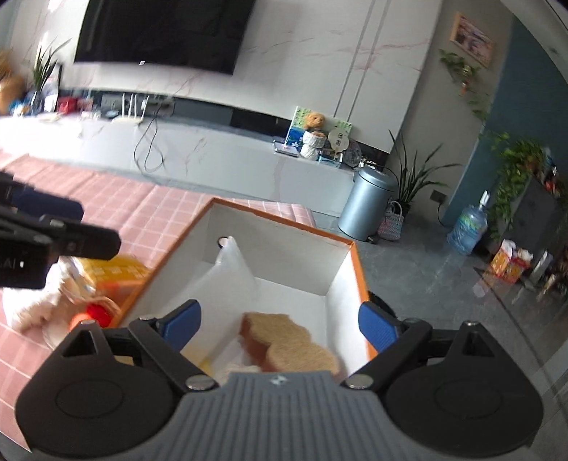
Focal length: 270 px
Locate any box with one point. Not visible? Then just say 'None'.
Answer:
(361, 282)
From the point at (325, 121), how far is the white plastic sheet at pixel (231, 271) (metres)? Not visible? Then just say 'None'.
Answer:
1.65
The point at (449, 321) and the tan plush at pixel (289, 340): distance (metres)? Not visible? Then just say 'None'.
Answer:
1.29
